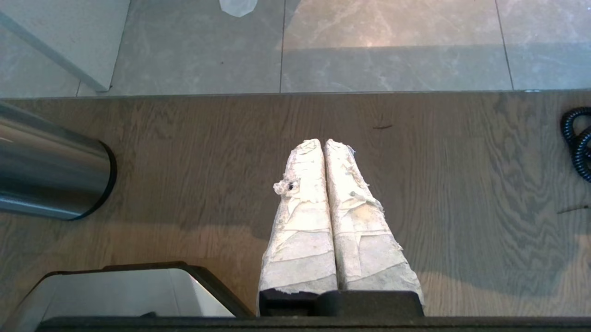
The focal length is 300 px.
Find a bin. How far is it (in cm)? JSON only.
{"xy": [50, 177], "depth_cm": 63.1}
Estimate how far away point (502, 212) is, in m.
0.71
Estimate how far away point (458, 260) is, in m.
0.69
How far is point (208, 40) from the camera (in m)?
0.91
